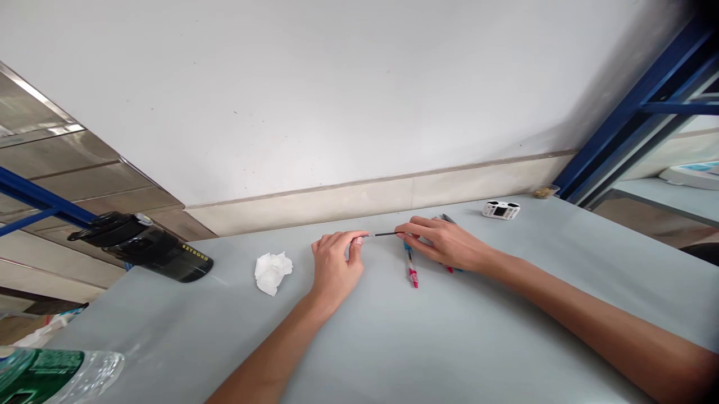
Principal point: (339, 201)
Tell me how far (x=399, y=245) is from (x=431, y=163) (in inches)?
9.79

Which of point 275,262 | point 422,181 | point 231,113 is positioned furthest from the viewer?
point 422,181

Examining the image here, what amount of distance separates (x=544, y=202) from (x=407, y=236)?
379 mm

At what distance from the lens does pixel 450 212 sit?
0.427m

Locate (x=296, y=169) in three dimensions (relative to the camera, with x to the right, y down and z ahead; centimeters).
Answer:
(-9.7, -9.6, 40.4)

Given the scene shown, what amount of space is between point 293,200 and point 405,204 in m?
0.293

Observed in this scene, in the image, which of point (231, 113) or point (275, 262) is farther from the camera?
point (275, 262)

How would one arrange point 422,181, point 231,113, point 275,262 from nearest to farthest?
point 231,113 < point 275,262 < point 422,181

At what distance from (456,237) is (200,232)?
1031 millimetres

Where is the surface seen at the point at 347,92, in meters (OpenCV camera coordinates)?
(0.015, -0.255, 0.313)

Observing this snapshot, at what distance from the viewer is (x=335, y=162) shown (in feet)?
1.279

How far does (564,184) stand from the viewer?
0.411 meters

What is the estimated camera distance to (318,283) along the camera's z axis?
0.274 meters

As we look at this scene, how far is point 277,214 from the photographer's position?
50.3 centimetres

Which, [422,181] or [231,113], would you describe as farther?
[422,181]

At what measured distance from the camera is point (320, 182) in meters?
0.430

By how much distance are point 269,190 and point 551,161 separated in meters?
0.645

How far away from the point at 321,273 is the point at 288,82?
419mm

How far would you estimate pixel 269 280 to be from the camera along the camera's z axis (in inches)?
13.24

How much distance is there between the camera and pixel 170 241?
35.0 cm

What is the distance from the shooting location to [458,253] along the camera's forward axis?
26.4 cm

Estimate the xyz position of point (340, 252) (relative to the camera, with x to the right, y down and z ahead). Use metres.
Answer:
(0.002, 0.107, 0.282)
